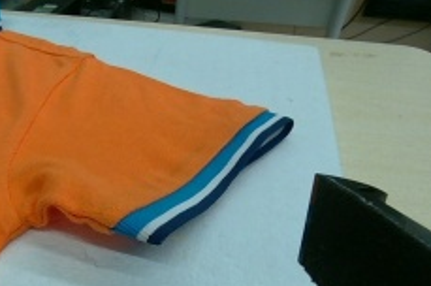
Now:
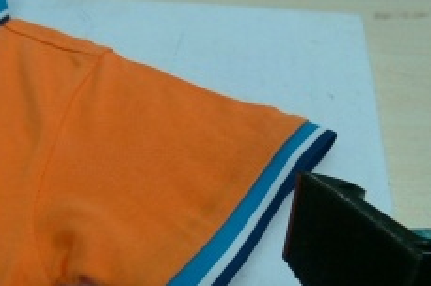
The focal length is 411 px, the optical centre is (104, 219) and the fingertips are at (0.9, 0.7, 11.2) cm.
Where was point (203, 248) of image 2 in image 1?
[168, 195]
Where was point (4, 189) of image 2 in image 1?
out of view
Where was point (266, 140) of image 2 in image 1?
[229, 123]
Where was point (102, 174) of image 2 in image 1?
[77, 143]
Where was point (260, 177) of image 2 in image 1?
[223, 149]
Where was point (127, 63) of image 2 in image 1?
[106, 66]
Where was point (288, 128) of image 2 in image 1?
[250, 115]
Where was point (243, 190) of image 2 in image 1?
[207, 158]
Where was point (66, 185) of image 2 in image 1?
[42, 149]
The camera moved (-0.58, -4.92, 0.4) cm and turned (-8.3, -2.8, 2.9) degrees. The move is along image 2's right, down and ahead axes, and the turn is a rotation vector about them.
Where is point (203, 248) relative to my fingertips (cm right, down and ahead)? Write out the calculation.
Match in image 1: (168, 195)
Lens distortion: small
Corrected for the turn = (168, 195) rotated by (8.3, 2.8, -2.9) degrees = (187, 130)
Shift in y = 130 - 248 = -118 px
Pixels from centre = 130 - 219 = -89 px
Depth = (focal length * move down - pixels from centre * move ahead) / shift = (411 * (-4.92) - (-89) * 0.4) / (-118) = (-2022.12 - (-35.6)) / (-118) = -1986.52 / (-118) = 16.8 cm
Right of the camera = (x - centre x) * depth / focal length = (203 - 104) * 16.8 / 411 = 4.0 cm
Down from the camera = (y - centre y) * depth / focal length = (248 - 219) * 16.8 / 411 = 1.2 cm
From the fingertips = (right, down, depth) - fingertips = (4.0, 1.2, 16.8) - (0.9, 0.7, 11.2) = (3.1, 0.5, 5.6) cm
Between the fingers? no
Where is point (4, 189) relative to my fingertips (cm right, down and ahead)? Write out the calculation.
Match in image 1: out of view, so can't triangulate
Depth by eye ~ 21.0 cm
Right of the camera = (x - centre x) * depth / focal length = (4 - 104) * 21.0 / 411 = -5.1 cm
Down from the camera = (y - centre y) * depth / focal length = (189 - 219) * 21.0 / 411 = -1.5 cm
From the fingertips = (right, down, depth) - fingertips = (-5.1, -1.5, 21.0) - (0.9, 0.7, 11.2) = (-6.0, -2.2, 9.8) cm
Between the fingers? no
